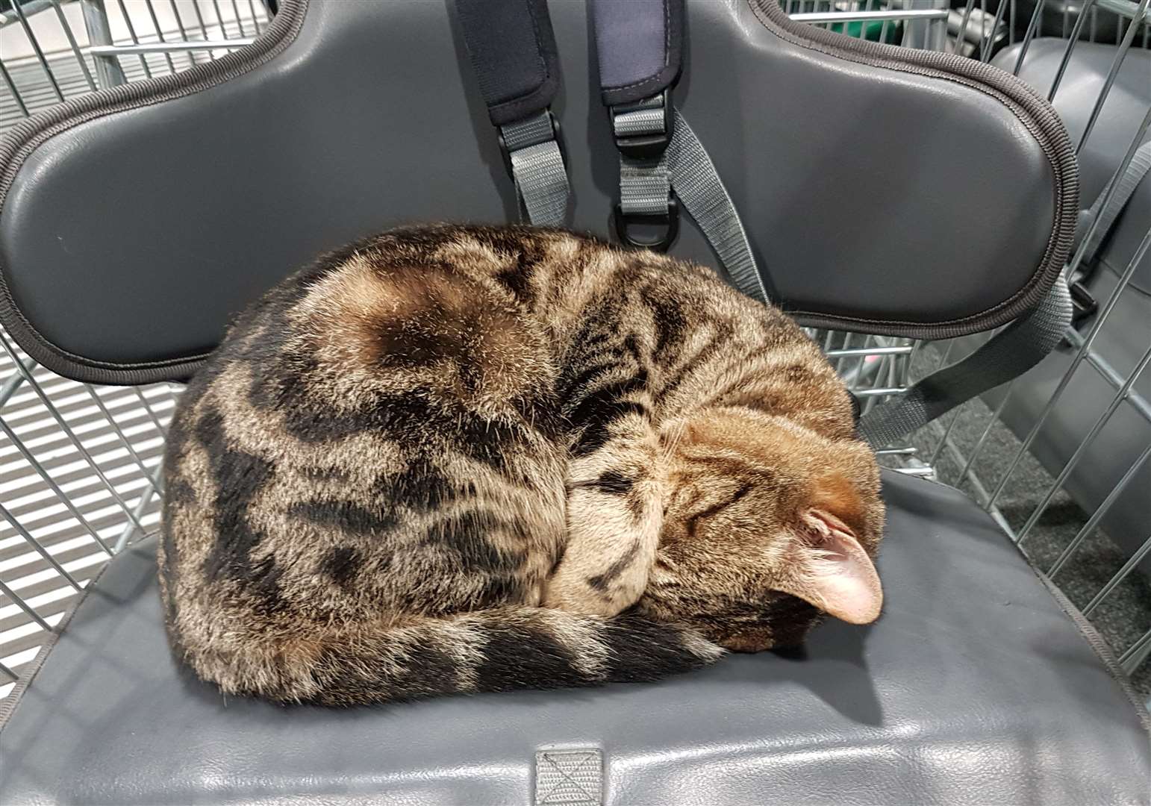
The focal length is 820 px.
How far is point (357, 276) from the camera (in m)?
0.39
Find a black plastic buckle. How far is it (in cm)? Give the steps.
Position in the image: (646, 140)
Edge pixels: (630, 157), (669, 100)
Apparent span = √((669 − 630)² + (157 − 100)²) = 69 px
True span ≈ 3.4 cm
Distance from the camera = focal length × true span ÷ apparent span = 820 × 3.4 ÷ 69 = 40.4 cm
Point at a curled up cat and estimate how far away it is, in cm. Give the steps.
Position in the image: (505, 473)
Edge pixels: (166, 496), (874, 456)
Apparent span = √((874 − 166)² + (496 − 456)²) = 709 px
True span ≈ 32.3 cm
Distance from the camera = focal length × true span ÷ apparent span = 820 × 32.3 ÷ 709 = 37.4 cm
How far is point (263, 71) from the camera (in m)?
0.40
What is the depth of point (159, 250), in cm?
40.9
